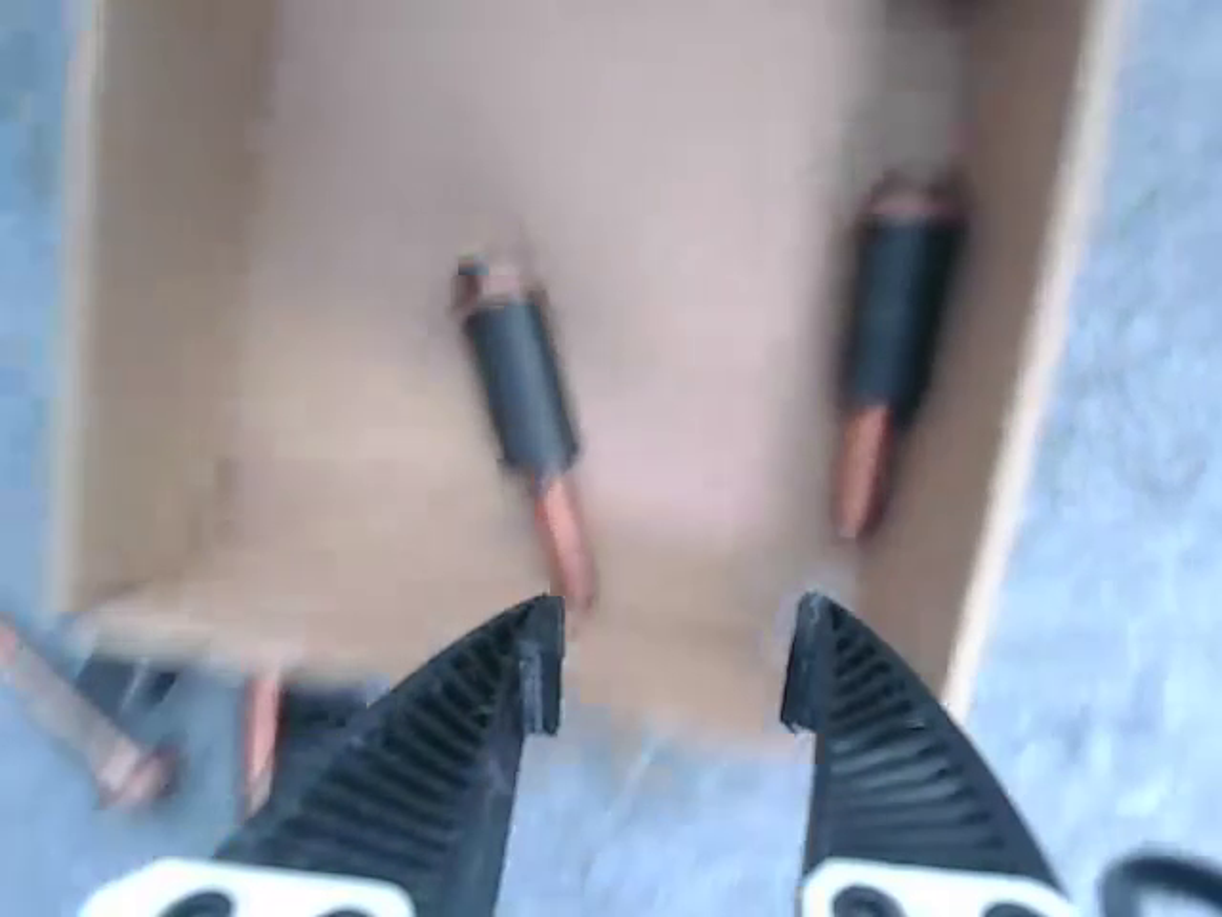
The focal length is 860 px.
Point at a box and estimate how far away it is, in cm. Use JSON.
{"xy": [287, 497], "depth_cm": 18.7}
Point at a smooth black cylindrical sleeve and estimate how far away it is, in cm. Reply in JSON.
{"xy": [510, 339], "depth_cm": 16.8}
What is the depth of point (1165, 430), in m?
0.184
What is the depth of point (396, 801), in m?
0.085
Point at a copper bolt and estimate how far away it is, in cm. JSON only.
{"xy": [134, 774], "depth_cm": 18.9}
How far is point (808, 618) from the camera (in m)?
0.121
